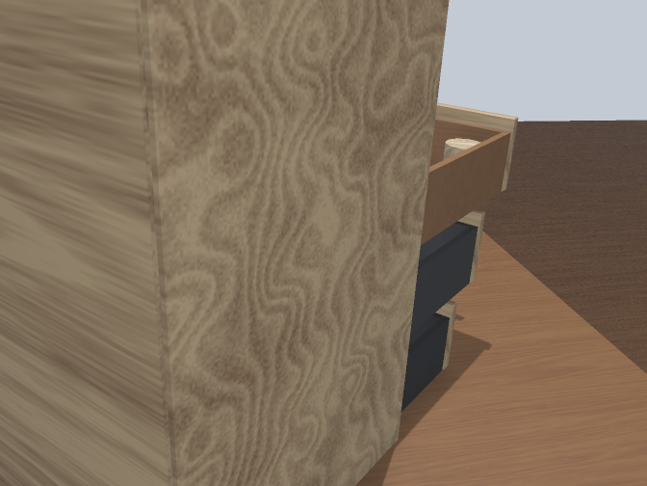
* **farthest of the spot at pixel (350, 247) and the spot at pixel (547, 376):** the spot at pixel (547, 376)
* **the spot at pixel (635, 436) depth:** 28.1 inches
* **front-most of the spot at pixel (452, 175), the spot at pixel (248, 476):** the spot at pixel (248, 476)
